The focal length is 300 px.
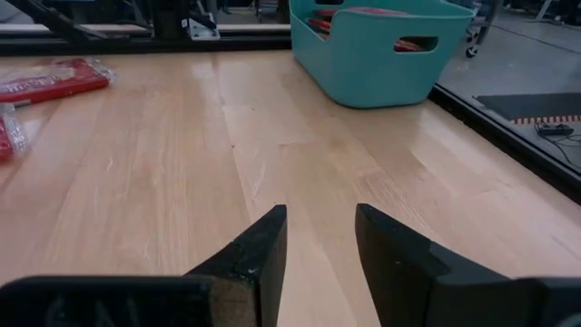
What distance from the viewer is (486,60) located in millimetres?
3394

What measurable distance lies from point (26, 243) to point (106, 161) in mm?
94

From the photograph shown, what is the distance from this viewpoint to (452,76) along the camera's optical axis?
2908 mm

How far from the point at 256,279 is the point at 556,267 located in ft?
0.87

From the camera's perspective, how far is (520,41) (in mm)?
4050

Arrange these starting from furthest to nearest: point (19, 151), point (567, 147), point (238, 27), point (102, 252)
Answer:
point (567, 147) > point (238, 27) > point (19, 151) > point (102, 252)

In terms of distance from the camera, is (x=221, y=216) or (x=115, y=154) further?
(x=115, y=154)

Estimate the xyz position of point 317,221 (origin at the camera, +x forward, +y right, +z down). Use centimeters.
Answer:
(23.6, 2.0, 4.5)

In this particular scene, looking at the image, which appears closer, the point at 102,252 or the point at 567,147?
the point at 102,252

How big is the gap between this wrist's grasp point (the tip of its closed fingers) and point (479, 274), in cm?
5.8

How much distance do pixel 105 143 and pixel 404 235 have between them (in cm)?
31.1

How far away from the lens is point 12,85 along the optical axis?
1.121 ft

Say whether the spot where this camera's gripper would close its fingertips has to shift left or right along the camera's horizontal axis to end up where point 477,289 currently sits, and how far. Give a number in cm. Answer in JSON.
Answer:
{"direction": "right", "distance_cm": 1.9}

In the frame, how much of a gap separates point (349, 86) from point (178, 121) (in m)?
0.21

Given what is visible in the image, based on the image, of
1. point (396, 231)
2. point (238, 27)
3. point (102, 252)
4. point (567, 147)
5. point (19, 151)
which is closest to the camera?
point (396, 231)

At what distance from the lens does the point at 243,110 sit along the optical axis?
1.206ft

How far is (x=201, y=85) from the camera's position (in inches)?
16.32

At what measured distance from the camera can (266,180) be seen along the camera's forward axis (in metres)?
0.27

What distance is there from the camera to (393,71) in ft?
1.15

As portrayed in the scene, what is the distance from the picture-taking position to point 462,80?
2838 mm

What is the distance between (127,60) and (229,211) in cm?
37.6

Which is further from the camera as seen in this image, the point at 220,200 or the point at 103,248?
the point at 220,200

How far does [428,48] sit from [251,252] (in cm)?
37.4

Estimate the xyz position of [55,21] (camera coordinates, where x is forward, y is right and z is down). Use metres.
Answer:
(0.434, -0.354, -0.215)

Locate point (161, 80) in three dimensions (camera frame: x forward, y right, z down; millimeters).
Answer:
(418, -188, -121)

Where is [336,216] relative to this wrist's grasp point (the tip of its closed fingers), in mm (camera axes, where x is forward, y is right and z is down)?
(132, 26, 24)

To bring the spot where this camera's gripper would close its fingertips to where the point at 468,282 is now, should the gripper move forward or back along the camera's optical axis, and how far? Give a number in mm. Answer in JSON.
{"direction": "back", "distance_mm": 56}
